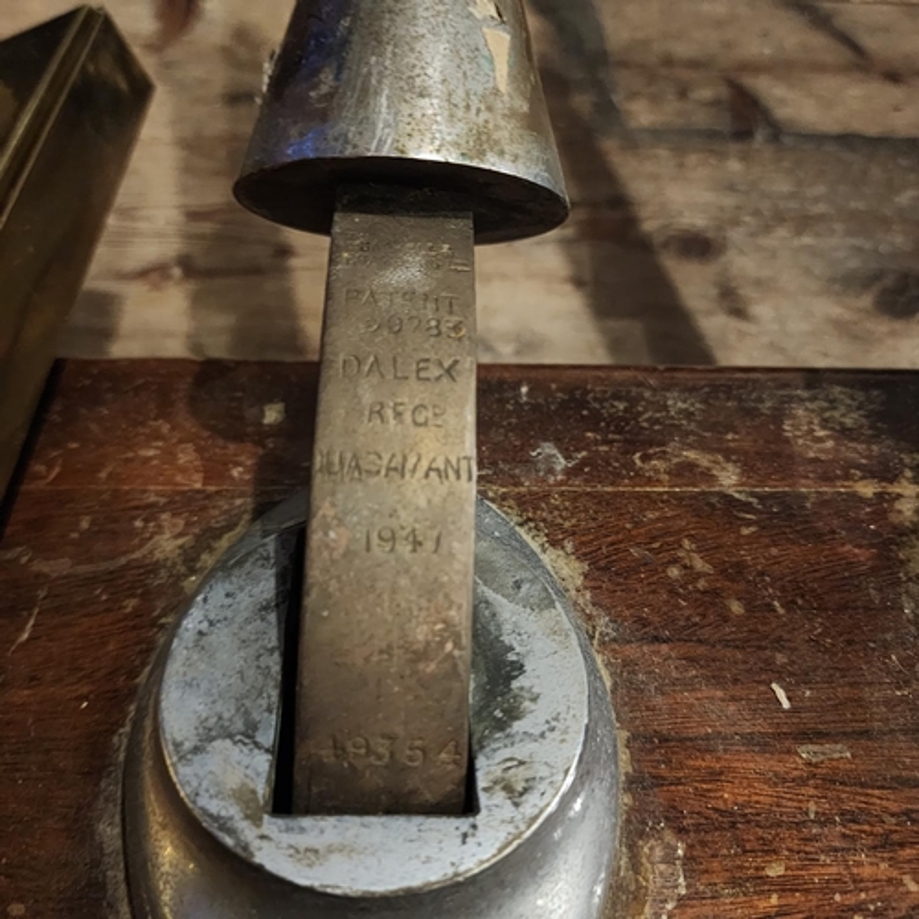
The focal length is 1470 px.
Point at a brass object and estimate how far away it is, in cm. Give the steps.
Location: (388, 517)
Edge pixels: (377, 809), (405, 192)
Apparent size = √((405 − 377)² + (809 − 192)²) = 618 px
Physical size ≈ 9.5 cm
Distance = focal length × physical size / apparent size = 1470 × 9.5 / 618 = 22.6 cm
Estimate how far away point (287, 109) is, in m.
0.23
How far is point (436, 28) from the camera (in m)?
0.23
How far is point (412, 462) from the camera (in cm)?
22.6
